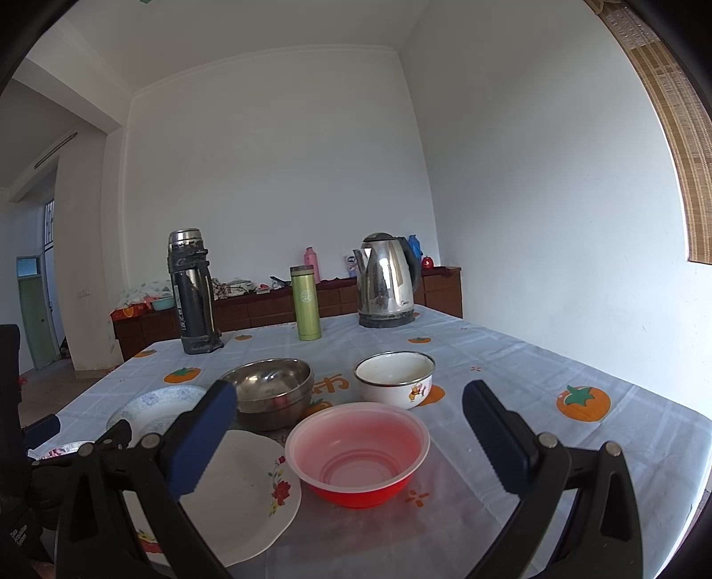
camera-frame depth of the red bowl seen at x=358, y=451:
0.24 metres
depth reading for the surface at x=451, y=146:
2.16 metres
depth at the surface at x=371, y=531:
0.15 metres
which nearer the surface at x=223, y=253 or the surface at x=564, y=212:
The surface at x=564, y=212
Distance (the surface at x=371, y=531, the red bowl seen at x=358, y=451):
0.09 metres
